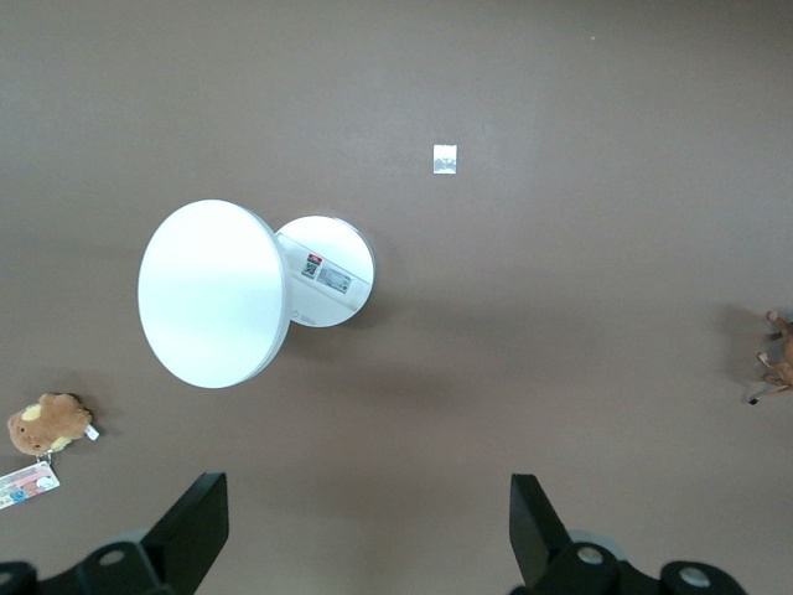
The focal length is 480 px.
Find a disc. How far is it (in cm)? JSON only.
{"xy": [248, 291], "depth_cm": 28.3}
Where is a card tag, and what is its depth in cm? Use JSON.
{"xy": [27, 484], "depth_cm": 58.4}
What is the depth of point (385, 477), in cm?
58.1
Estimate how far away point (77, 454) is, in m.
0.579
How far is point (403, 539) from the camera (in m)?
0.597
